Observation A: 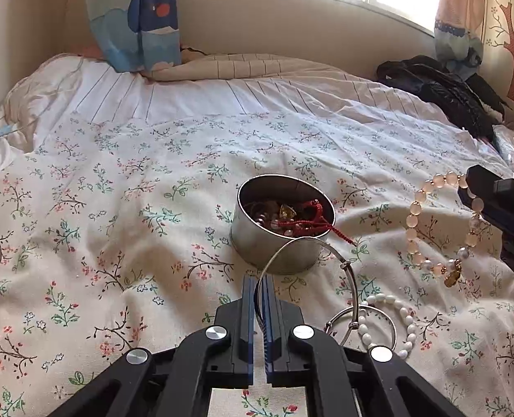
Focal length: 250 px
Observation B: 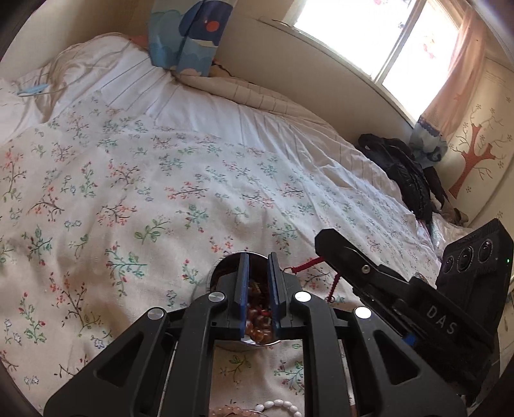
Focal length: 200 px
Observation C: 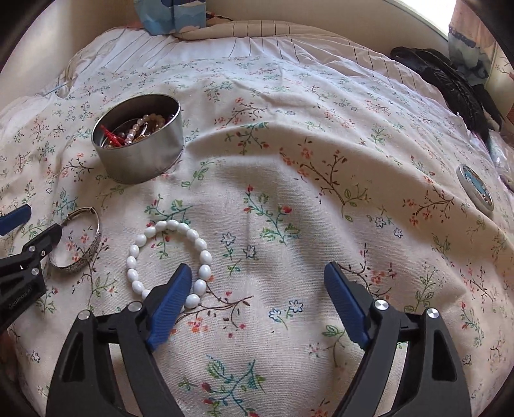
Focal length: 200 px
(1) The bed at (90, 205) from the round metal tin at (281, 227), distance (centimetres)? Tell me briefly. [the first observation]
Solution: 23.6cm
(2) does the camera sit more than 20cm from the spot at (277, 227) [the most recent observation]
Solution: nope
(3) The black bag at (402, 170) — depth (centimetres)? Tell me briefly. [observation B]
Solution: Looks like 75.0cm.
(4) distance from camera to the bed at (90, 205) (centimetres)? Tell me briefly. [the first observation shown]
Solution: 27.2cm.
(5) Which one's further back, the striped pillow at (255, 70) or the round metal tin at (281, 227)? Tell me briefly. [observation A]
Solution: Farther: the striped pillow
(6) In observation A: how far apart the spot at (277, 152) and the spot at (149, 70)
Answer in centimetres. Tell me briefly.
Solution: Around 67.1cm.
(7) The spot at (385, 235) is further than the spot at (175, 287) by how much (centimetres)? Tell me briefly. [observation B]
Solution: Approximately 28.6cm.
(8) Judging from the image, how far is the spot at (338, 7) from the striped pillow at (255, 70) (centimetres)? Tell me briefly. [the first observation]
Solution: Just about 57.1cm.
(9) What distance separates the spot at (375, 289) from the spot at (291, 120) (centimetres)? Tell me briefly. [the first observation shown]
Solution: Looks like 41.8cm.
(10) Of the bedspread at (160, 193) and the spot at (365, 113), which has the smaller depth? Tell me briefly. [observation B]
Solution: The closer one is the bedspread at (160, 193).
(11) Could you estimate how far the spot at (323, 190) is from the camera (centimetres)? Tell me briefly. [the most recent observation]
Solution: Maybe 15.2cm.
